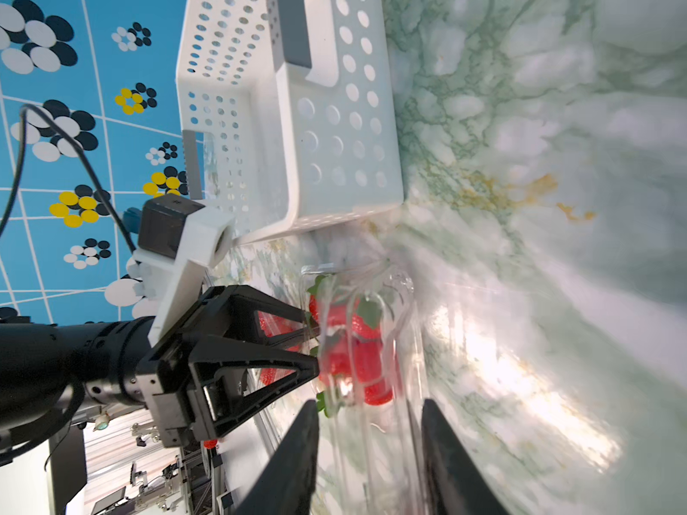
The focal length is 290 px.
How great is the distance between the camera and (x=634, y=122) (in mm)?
93

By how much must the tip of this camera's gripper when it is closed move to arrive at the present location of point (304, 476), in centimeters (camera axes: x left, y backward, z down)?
(1.6, 1.1, 1.0)

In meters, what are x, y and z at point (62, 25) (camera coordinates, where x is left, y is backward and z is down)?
(0.490, -0.521, -0.376)

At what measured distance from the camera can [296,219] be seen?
0.13 meters

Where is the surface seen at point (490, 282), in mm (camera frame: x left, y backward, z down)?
(-72, -138, 11)

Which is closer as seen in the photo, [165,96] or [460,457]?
[460,457]

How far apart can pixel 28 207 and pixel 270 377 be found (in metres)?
0.68

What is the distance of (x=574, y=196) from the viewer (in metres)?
0.11

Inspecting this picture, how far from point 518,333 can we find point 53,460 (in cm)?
119.5

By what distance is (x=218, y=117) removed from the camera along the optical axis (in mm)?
333

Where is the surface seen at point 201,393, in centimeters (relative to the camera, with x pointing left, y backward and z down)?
(9.2, -19.2, 8.2)

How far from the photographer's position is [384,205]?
16.1 centimetres

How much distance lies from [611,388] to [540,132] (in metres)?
0.10

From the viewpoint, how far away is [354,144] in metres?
0.15

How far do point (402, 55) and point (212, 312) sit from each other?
0.21 m

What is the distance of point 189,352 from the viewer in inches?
7.90

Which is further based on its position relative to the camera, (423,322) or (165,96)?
(165,96)

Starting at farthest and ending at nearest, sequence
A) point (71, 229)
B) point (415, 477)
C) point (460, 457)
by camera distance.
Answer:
point (71, 229)
point (415, 477)
point (460, 457)

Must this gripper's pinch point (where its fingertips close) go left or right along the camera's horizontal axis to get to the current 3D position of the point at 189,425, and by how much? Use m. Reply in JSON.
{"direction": "left", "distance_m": 0.106}

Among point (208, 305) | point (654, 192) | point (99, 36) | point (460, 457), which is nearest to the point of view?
point (460, 457)

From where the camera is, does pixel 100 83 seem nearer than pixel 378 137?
No

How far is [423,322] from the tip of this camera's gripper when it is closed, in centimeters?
8.8

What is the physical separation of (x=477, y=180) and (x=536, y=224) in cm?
3.3

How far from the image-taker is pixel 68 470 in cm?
85.6

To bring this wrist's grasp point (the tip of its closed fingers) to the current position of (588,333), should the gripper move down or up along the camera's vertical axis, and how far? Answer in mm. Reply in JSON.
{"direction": "up", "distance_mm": 21}

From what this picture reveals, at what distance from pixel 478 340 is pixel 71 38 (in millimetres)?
788

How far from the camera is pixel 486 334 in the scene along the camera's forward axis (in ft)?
0.47
